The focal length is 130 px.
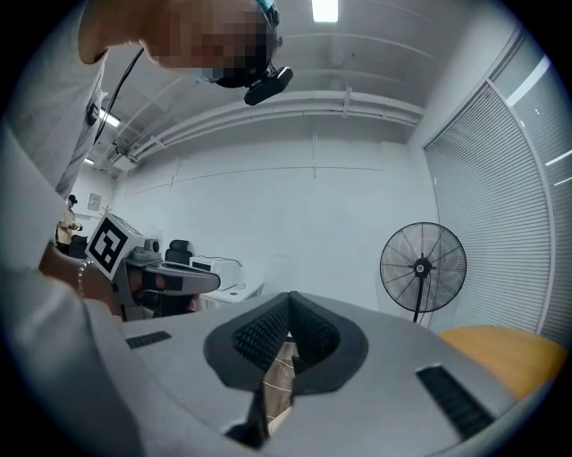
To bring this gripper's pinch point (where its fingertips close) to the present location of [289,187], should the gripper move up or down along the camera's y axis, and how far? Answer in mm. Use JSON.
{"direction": "up", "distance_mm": 540}

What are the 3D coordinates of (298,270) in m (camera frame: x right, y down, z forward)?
(0.117, 0.494, 1.513)

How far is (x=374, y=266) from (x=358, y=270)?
188 mm

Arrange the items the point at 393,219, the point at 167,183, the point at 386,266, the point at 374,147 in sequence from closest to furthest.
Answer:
the point at 386,266
the point at 393,219
the point at 374,147
the point at 167,183

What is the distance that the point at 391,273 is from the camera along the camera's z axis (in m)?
1.081

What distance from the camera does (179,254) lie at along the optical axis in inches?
66.74

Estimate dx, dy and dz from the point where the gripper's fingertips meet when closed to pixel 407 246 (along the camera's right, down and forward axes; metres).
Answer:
(1.109, 0.132, 0.920)

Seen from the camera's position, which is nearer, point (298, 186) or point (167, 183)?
point (298, 186)

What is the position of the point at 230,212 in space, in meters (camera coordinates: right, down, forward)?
(-0.789, -0.190, 1.742)

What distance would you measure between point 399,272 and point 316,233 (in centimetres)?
95.3

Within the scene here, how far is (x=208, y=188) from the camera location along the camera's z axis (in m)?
1.863

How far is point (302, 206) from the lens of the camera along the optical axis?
1594mm

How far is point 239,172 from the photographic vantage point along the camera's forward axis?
5.914ft

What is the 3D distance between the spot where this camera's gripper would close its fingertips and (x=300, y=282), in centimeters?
151.2

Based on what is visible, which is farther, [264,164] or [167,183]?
[167,183]

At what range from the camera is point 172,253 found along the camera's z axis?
1.694 meters

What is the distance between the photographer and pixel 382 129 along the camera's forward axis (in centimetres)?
156.6

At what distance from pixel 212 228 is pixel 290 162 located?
140.1 cm

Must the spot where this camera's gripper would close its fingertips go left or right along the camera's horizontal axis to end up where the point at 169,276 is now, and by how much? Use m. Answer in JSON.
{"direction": "left", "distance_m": 0.146}

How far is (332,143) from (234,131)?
1.630 m

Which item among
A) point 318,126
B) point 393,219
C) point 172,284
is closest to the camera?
point 172,284

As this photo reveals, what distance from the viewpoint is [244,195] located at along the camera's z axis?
173.8 cm

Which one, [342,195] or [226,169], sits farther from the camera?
[226,169]

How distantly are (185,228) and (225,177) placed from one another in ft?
3.403

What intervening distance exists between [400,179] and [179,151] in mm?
3937

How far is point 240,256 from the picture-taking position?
1.644 m

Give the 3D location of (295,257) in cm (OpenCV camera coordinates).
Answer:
(7.6, 35.2, 153.7)
